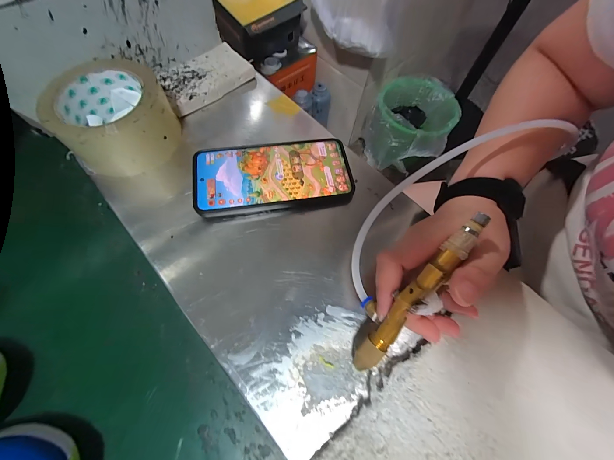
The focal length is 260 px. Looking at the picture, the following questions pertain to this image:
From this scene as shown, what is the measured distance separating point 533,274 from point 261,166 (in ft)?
1.013

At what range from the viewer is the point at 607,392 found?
0.200 metres

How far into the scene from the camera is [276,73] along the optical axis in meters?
0.890

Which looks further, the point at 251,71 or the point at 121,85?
the point at 251,71

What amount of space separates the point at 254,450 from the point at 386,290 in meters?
0.167

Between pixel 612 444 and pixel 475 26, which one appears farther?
pixel 475 26

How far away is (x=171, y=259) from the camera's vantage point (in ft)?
0.792

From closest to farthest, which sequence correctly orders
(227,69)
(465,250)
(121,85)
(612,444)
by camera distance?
(465,250) < (612,444) < (121,85) < (227,69)

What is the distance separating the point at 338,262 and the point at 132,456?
0.733ft

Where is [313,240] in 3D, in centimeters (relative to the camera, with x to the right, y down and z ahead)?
(0.6, 1.1, 26.2)

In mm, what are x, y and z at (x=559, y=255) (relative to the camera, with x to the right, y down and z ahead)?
(269, 27, 275)

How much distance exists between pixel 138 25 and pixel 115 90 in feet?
0.240

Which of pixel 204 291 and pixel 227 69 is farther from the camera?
pixel 227 69

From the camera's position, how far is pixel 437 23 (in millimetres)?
1003

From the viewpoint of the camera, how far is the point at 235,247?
250 mm

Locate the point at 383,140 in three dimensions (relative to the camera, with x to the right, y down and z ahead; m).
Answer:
(0.286, -0.336, 0.975)

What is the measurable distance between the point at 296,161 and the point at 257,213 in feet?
0.235

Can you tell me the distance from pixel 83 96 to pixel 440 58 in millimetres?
1396

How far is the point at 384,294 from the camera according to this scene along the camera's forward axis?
181mm

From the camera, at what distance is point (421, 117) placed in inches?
39.68

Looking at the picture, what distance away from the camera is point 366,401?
200 mm

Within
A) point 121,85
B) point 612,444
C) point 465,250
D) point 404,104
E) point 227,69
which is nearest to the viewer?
point 465,250

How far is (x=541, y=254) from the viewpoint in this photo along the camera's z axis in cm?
27.3
